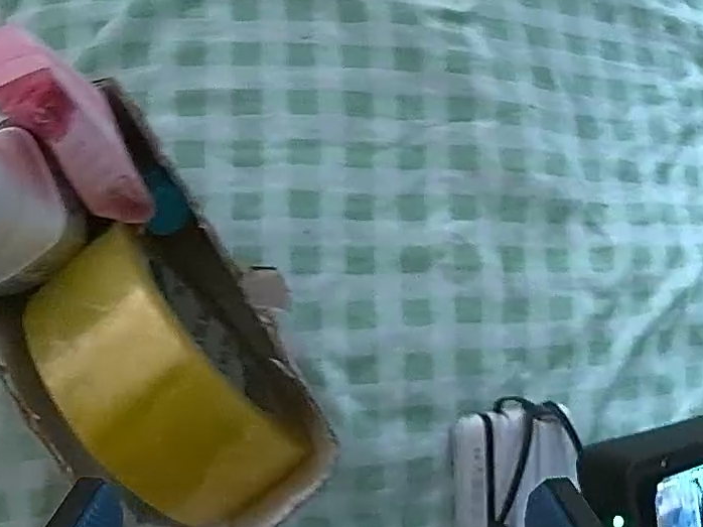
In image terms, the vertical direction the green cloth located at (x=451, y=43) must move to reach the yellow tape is down.
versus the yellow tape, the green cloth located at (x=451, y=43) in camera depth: farther
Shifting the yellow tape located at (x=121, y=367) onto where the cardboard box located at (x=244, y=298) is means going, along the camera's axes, 1.4 in right, 0.9 in up and 1.4 in forward.
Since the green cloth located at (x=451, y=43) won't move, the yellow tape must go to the right in the image to meet it.
